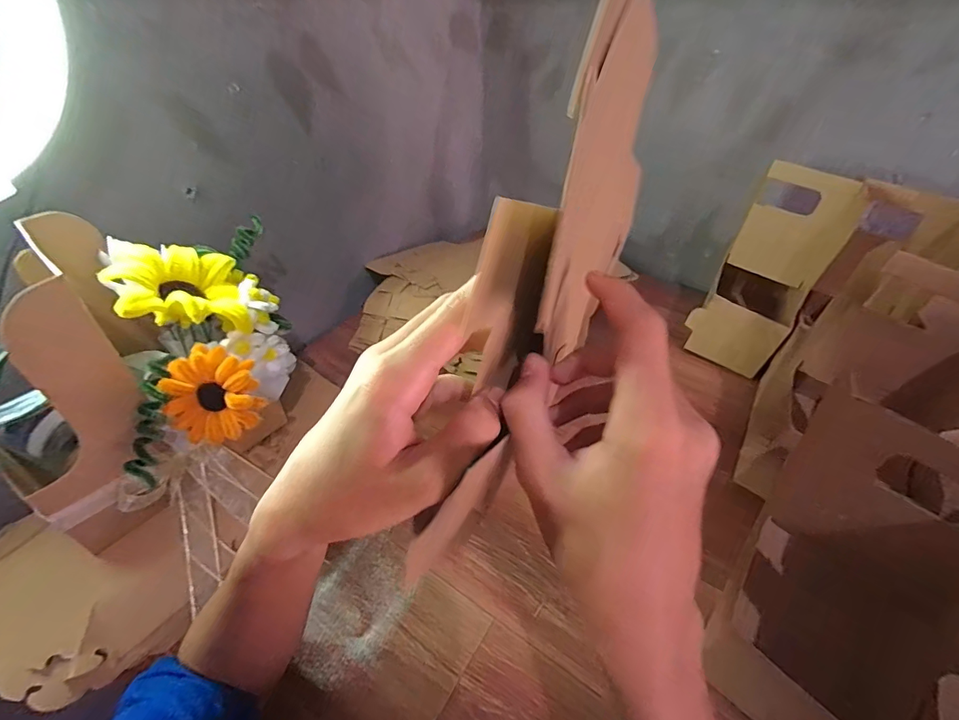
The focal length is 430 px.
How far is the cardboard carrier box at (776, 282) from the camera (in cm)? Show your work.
Edges: (828, 173), (722, 367)
Real span ~ 28.6 cm
Span in the image = sqrt((828 - 722)**2 + (367 - 173)**2) = 221 px
Depth = focal length * real span / span in the image = 430 * 28.6 / 221 = 55.6 cm
